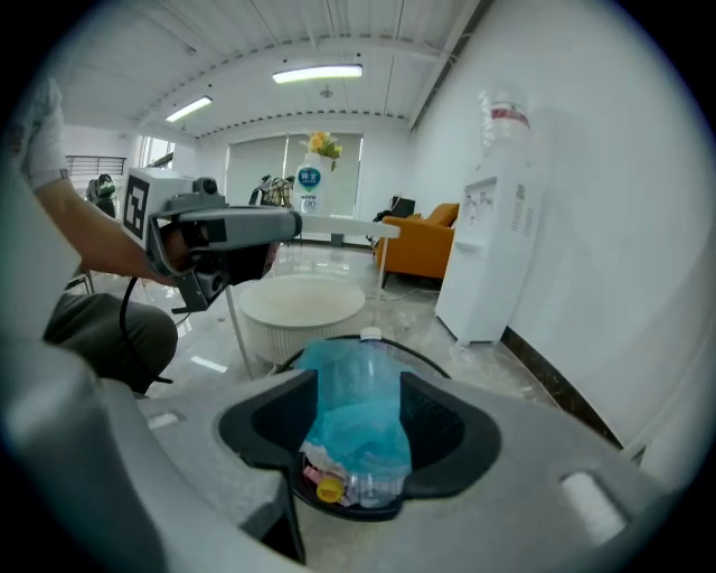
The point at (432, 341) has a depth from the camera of 0.7 metres.
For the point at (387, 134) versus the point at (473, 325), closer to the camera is the point at (473, 325).
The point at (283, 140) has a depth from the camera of 3.0 metres.
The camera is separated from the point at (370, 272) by 1.9 metres.
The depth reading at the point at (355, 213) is 3.6 metres.
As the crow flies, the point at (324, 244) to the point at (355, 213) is 1.0 metres.
